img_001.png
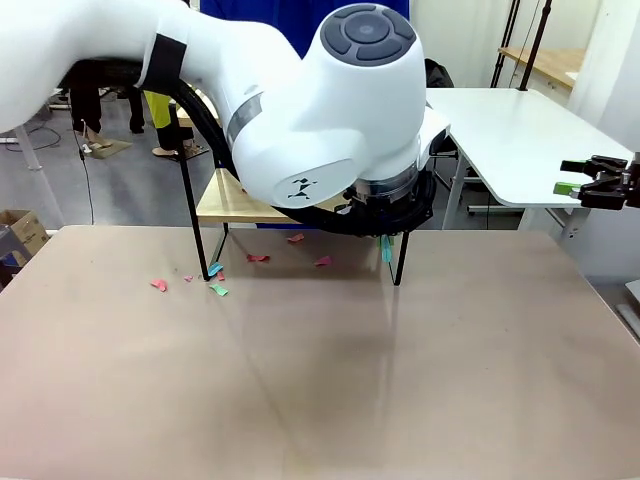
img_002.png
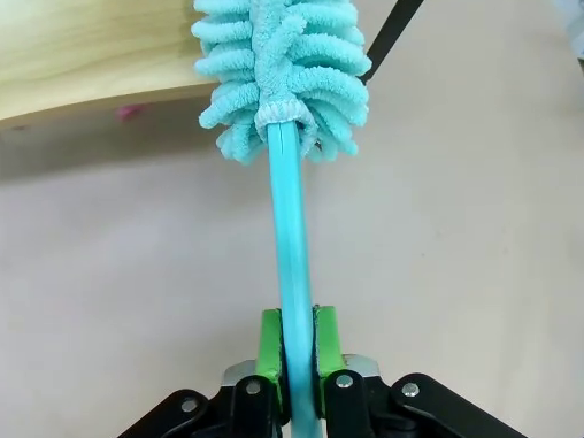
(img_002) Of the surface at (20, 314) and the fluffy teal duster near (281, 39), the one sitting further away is the surface at (20, 314).
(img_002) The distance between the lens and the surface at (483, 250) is 400 millimeters.
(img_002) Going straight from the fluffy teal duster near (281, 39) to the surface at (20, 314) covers 350 millimeters.
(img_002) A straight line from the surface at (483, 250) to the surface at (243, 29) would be 360 millimeters long.
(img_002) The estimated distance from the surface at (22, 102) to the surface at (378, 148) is 309 millimeters.
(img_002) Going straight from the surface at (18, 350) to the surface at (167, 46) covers 304 millimeters.
